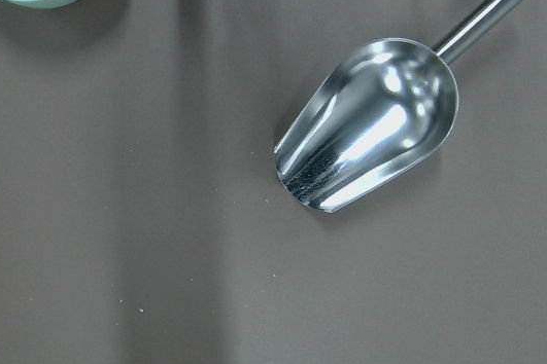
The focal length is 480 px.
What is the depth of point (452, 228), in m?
0.39
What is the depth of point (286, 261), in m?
0.40
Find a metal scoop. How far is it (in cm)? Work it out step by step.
Position in the image: (383, 111)
Opposite edges: (380, 40), (456, 116)
Size in the image = sqrt((456 - 380)**2 + (116 - 40)**2) = 107 px
Real size ~ 7.9 cm
Depth = focal length * real size / size in the image = 480 * 7.9 / 107 = 35.4 cm
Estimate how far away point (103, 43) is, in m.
0.42
